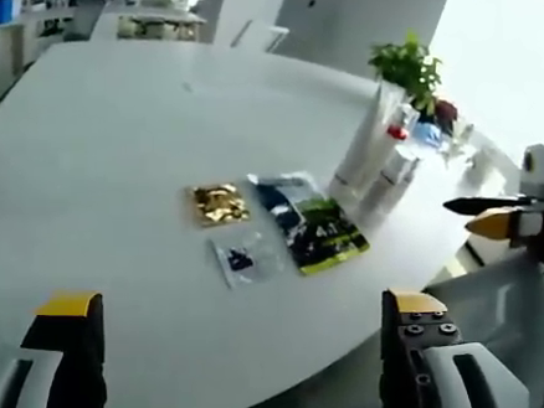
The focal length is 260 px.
Before the grasp: does the gold foil square fit within a 0.03 m grip aperture? (Y/N) N
What depth would a depth sensor at the camera report for the gold foil square, in meters? 0.314 m.
